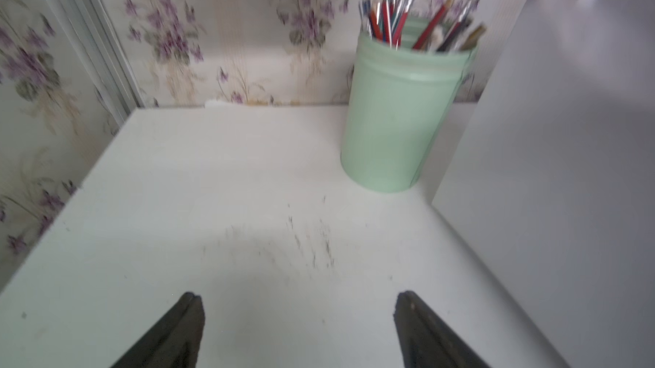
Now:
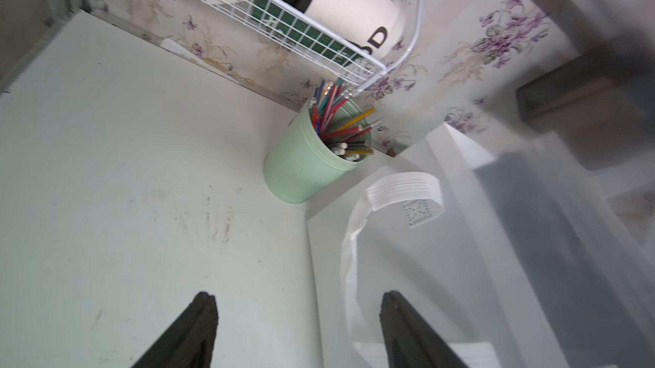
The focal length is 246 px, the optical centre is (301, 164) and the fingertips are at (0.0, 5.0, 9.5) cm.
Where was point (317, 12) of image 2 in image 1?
out of view
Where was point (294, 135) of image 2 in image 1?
[362, 79]
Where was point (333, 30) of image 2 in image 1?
out of view
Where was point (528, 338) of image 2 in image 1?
out of view
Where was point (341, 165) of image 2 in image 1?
[447, 70]
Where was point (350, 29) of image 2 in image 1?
out of view
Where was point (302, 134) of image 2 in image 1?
[371, 66]
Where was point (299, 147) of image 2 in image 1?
[375, 86]
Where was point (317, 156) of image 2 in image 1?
[406, 79]
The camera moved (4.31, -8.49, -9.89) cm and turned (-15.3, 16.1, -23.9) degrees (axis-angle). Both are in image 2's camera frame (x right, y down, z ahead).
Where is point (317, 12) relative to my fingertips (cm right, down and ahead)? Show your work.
In image 1: out of view, so can't triangulate
Depth by eye ≈ 21.3 cm
Right of the camera ≈ 1.4 cm
Down from the camera ≈ -12.3 cm
From the fingertips = (right, down, depth) − fingertips = (1.4, -12.3, 21.3) − (0.0, 5.0, 9.5) = (1.4, -17.3, 11.8) cm
If I closed now, would that point be between the fingertips? no
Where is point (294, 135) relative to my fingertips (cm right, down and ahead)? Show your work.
In image 1: (362, 79)
Lens distortion: small
Without the rotation = (362, 79) rotated by (15.3, -16.1, 23.9) degrees = (342, 26)
Parallax in y = 26 − 135 = -109 px
Pixels from centre = 26 − 164 = -138 px
Depth = (focal length × move down − pixels from centre × move ahead) / parallax = (246 × (-8.49) − (-138) × (-9.89)) / (-109) = (-2088.54 − 1364.82) / (-109) = -3453.36 / (-109) = 31.7 cm
Right of the camera ≈ -0.9 cm
Down from the camera ≈ -3.5 cm
From the fingertips = (right, down, depth) − fingertips = (-0.9, -3.5, 31.7) − (0.0, 5.0, 9.5) = (-0.9, -8.5, 22.2) cm
If I closed now, would that point be between the fingertips? no
